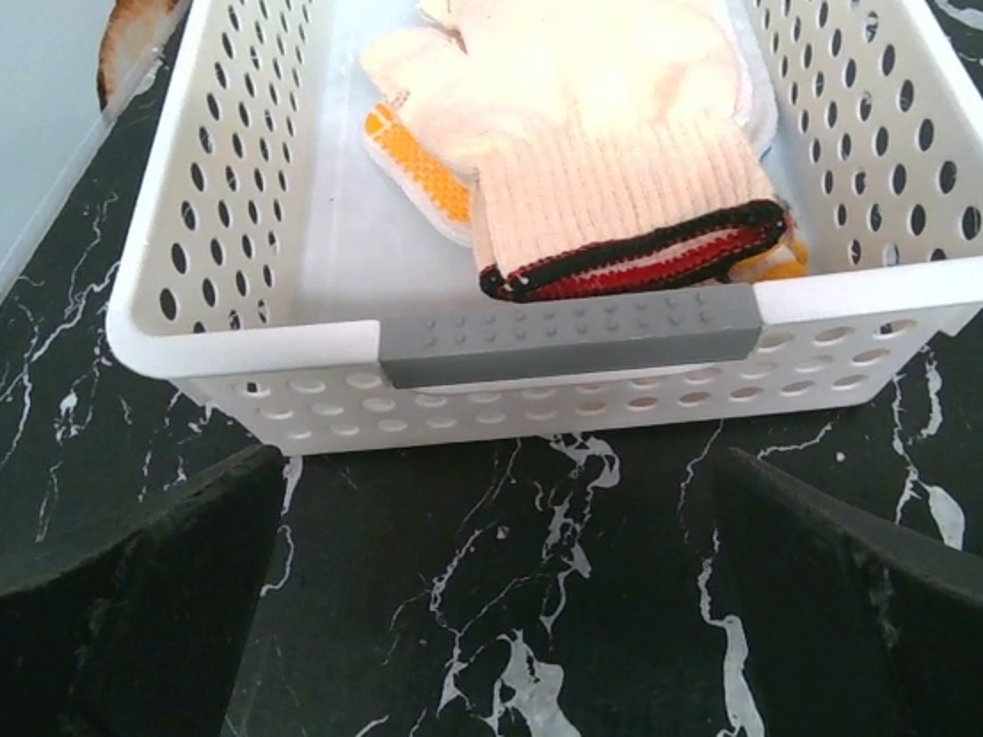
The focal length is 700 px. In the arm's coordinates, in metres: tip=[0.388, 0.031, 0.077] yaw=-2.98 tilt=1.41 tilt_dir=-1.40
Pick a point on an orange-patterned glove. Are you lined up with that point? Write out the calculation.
Orange-patterned glove: at (409, 162)
Spot straight below the gripper: (515, 557)
Gap right in the picture ≈ -0.037 m
Gap up in the picture ≈ 0.145 m
Picture right, in the arm's axes = (cos(yaw), sin(yaw)) = (cos(-2.98), sin(-2.98)) = (-0.987, -0.161)
Picture up, in the arm's axes = (-sin(yaw), cos(yaw)) = (0.161, -0.987)
Move = gap right × picture right + gap up × picture up = -0.037 × (-0.987, -0.161) + 0.145 × (0.161, -0.987) = (0.060, -0.137) m
New position = tip + move = (0.388, 0.031) + (0.060, -0.137) = (0.448, -0.106) m
Distance to move = √(0.060² + (-0.137)²) = 0.150 m
Lined up (within 0.02 m)? 0.150 ≥ 0.02, so no
